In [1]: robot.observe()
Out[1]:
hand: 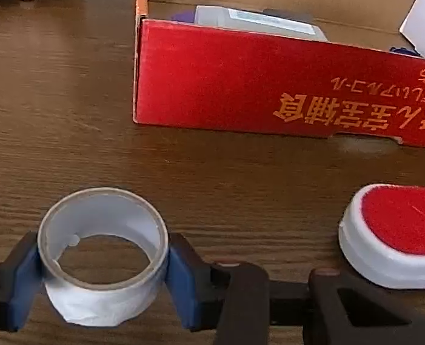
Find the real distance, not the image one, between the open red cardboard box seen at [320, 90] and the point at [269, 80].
Close to 0.035 meters.

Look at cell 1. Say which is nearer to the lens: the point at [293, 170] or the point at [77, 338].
The point at [77, 338].

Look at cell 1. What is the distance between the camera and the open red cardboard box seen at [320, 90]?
It's 0.269 meters away.

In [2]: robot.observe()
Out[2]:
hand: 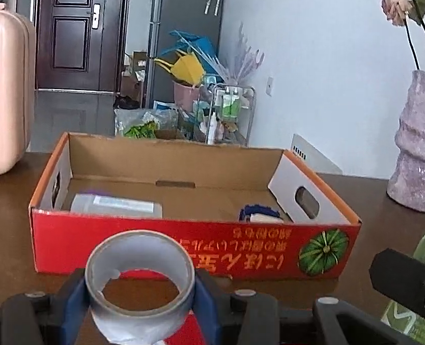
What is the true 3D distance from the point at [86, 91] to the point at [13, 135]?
My estimate is 4.384 meters.

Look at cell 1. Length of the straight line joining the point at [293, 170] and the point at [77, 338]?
0.159 meters

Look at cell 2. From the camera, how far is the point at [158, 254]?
Maybe 0.151 meters.

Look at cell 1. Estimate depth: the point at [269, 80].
The depth is 0.260 meters.

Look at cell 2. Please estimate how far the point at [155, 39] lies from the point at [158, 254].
About 2.970 meters apart.

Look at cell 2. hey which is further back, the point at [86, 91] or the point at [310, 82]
The point at [86, 91] is the more distant one.

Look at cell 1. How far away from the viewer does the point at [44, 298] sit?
Approximately 0.174 meters.

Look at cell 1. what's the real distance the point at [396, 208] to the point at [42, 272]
The distance is about 0.168 meters.

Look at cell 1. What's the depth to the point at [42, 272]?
Estimated at 0.125 meters.

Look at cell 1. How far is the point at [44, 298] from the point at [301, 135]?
0.190 meters or so.

